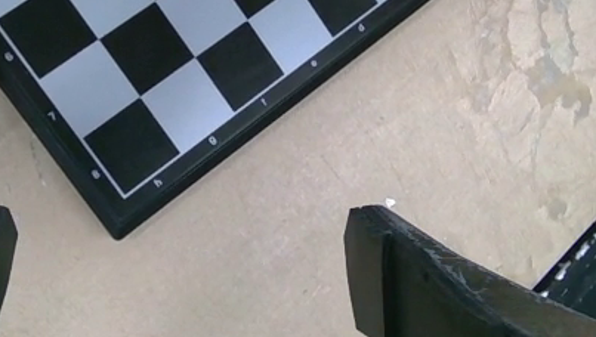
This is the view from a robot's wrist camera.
Query: In this picture, how far from the camera is the point at [434, 206] (cm)? Leave out the unit.
Result: 35.9
Query: Say the depth of the point at [67, 90]. I need it in cm. Leave out the unit.
Result: 26.7
Query: Along the viewing direction, how far away is the point at [543, 210] (cm)? Leave out the unit.
Result: 38.6
Query: How far back from the lens is the point at [61, 77] (cm)? Leave out the unit.
Result: 26.6
Query: How far is the point at [61, 77] away from the point at [296, 163] (cm)? Leave out the unit.
Result: 12.4
Query: So how far is the point at [543, 210] from the point at [351, 155] (cm)? Leave out the unit.
Result: 12.6
Query: Find the distance between the point at [306, 2] and the point at [434, 206]. I need it in cm. Leave out the unit.
Result: 13.2
Query: From the camera, how far is the point at [306, 2] (cm)? Leave out the unit.
Result: 30.8
